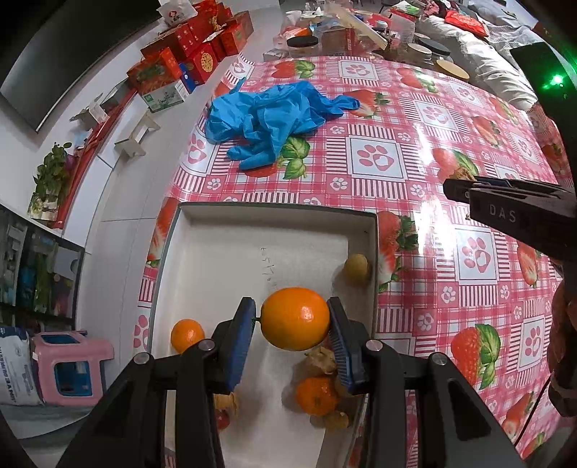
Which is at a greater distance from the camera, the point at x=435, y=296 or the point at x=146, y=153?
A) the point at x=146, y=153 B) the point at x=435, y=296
A
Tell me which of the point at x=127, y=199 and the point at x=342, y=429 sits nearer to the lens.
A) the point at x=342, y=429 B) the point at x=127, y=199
A
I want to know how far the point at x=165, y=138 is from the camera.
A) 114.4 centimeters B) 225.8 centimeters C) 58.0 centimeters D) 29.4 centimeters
A
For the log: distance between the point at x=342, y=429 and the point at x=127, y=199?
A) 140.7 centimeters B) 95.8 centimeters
A
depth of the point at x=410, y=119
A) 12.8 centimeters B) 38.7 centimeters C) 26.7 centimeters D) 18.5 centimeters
C
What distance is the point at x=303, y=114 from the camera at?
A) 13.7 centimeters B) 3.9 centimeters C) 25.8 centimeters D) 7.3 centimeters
C
